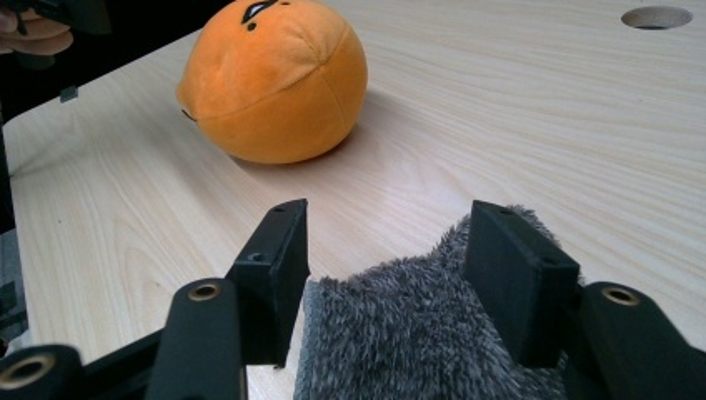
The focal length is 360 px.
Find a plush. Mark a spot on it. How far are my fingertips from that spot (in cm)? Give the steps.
Where the fingertips would meet: at (381, 221), depth ≈ 11.2 cm
Plush: at (270, 87), depth ≈ 21.2 cm
Forward = object depth − fingertip depth = 21.2 − 11.2 = 10.0 cm
Right of the fingertips ≈ -5.7 cm
Down from the fingertips ≈ -7.2 cm
Straight-line distance = √(forward² + right² + down²) = √(10.0² + (-5.7)² + (-7.2)²) = 13.6 cm
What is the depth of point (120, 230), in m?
0.268
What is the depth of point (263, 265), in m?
0.072
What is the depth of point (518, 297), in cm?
7.6
